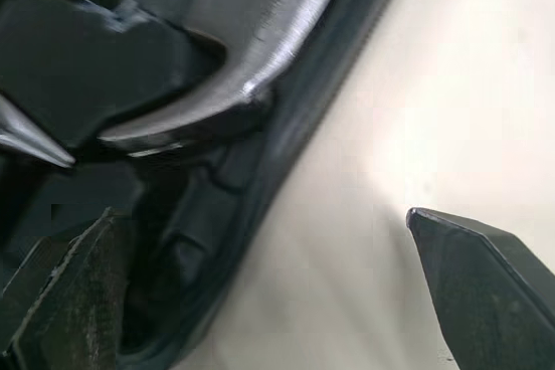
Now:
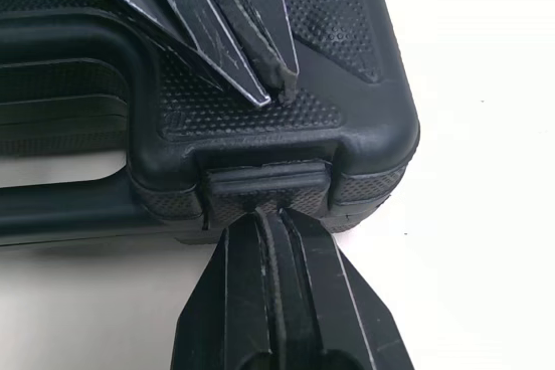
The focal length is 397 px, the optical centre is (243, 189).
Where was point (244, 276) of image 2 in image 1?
on the gripper
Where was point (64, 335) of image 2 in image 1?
out of view
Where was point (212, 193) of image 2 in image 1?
moved
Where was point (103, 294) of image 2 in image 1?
out of view
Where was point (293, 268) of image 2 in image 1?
on the gripper
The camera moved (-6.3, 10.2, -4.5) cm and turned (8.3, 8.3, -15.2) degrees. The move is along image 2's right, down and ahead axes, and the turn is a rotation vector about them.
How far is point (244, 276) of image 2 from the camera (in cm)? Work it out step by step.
Same point in image 1: it moves with the camera, so can't triangulate
Estimated depth ≈ 6.6 cm
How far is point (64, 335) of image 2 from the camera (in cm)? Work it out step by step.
Same point in image 1: out of view, so can't triangulate
Estimated depth ≈ 11.2 cm
